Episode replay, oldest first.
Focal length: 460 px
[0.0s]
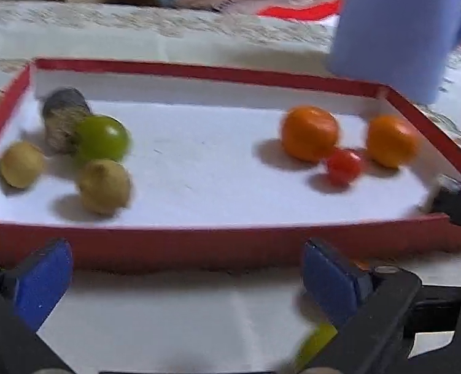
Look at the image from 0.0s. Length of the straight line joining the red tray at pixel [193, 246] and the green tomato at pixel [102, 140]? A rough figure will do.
around 10 centimetres
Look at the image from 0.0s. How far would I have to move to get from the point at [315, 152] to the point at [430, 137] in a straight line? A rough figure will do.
around 11 centimetres
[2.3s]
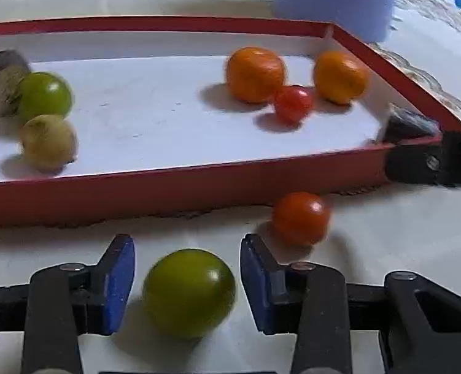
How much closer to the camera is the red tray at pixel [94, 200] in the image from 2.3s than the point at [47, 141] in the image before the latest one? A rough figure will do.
10 centimetres
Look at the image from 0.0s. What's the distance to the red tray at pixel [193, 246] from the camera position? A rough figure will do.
around 21 centimetres
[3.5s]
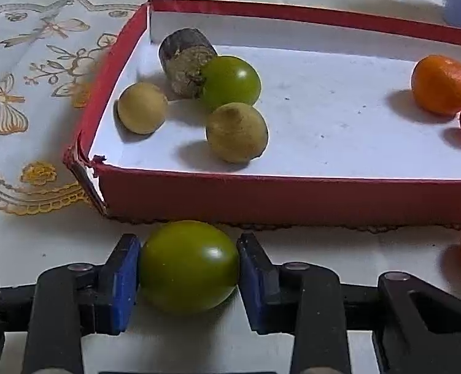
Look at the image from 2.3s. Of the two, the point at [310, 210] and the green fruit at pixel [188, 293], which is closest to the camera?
the green fruit at pixel [188, 293]
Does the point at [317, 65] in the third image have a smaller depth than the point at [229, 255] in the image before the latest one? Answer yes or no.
no
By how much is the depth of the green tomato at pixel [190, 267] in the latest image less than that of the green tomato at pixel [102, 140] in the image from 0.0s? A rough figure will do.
12 centimetres
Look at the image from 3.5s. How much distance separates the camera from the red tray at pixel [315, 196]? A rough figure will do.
around 18 centimetres
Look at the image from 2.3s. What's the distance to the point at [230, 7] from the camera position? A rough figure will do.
around 52 centimetres
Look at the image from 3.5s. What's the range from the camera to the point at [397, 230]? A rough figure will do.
around 20 centimetres
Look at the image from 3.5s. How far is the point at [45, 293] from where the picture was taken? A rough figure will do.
around 9 centimetres
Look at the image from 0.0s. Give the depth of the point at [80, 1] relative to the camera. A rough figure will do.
around 113 centimetres
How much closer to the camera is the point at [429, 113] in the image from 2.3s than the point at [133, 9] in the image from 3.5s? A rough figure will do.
9 centimetres
